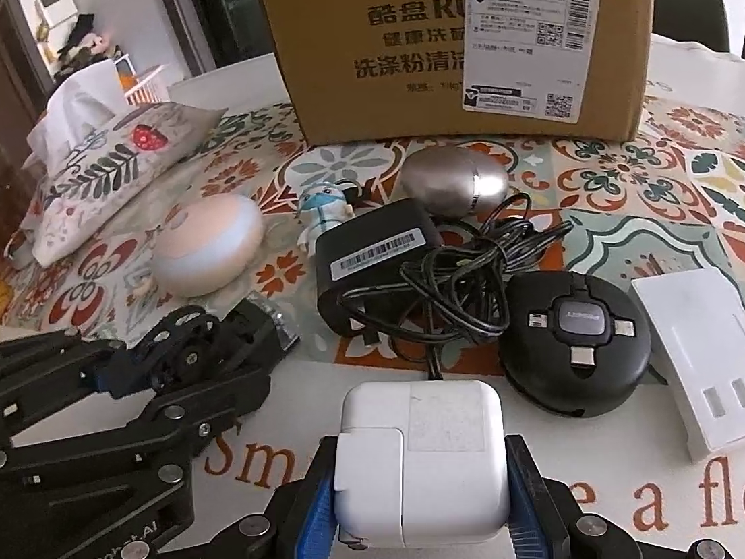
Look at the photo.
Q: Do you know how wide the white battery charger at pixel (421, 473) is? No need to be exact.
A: 4 cm
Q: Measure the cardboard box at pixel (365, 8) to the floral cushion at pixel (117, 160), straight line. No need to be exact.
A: 26 cm
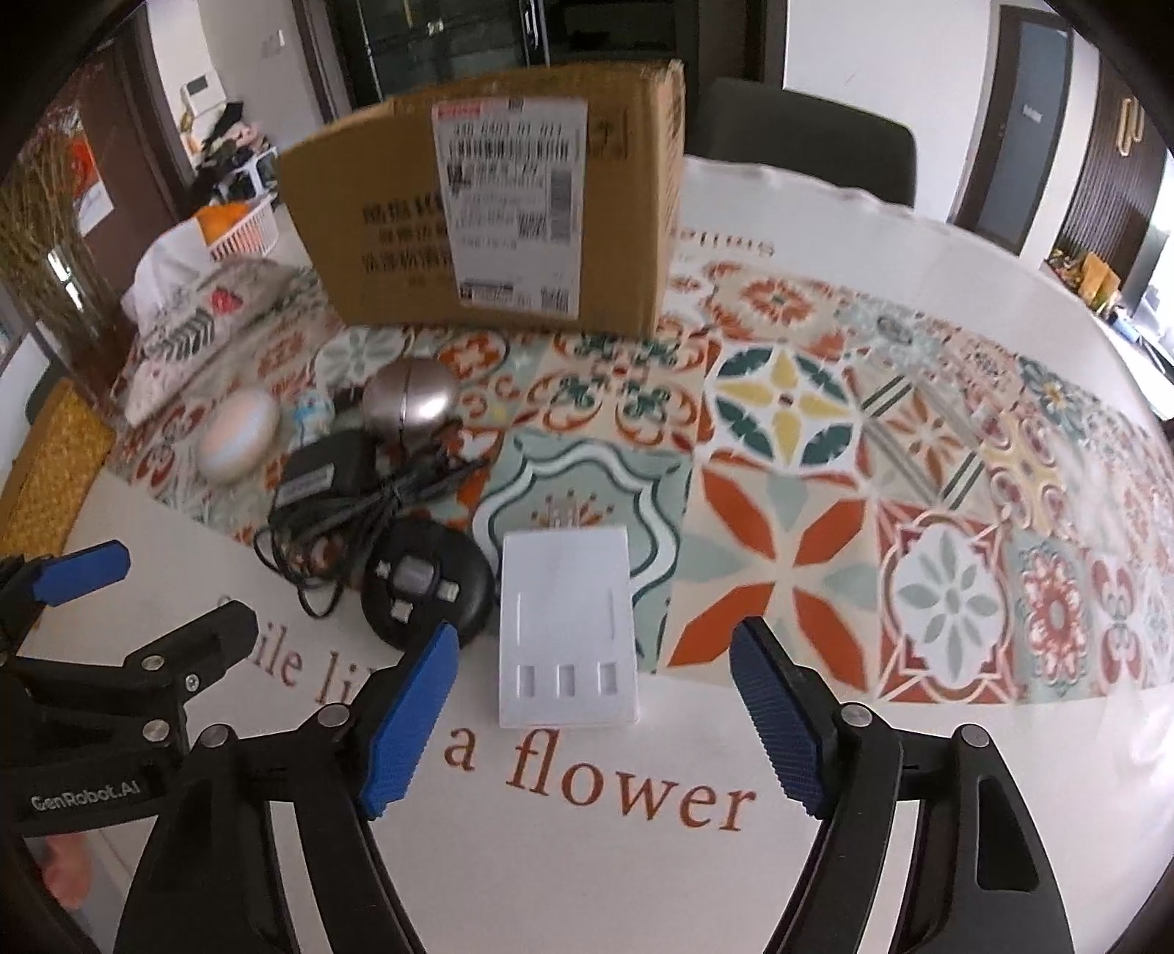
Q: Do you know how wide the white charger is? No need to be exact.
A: 5 cm
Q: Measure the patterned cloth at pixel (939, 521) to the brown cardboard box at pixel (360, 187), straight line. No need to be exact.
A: 36 cm
